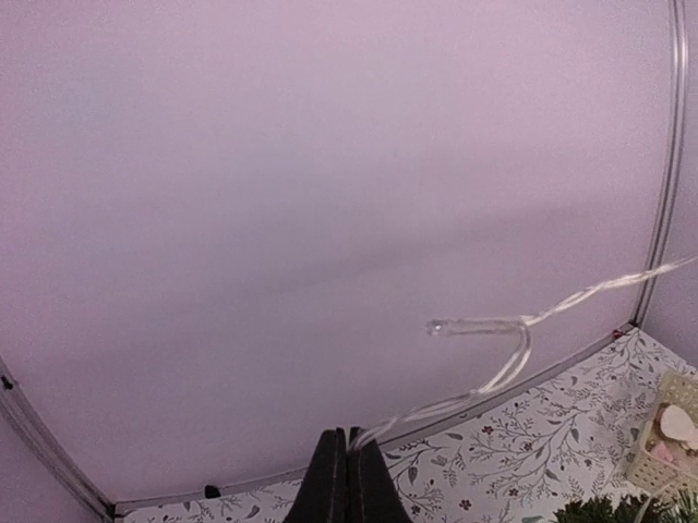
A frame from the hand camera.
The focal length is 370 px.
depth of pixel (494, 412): 22.5 inches
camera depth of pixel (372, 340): 18.4 inches
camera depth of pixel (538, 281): 21.1 inches
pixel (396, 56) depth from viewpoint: 13.3 inches
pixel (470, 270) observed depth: 18.8 inches
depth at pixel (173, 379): 15.7 inches
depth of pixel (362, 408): 20.2 inches
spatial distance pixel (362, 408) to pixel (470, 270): 9.8 inches
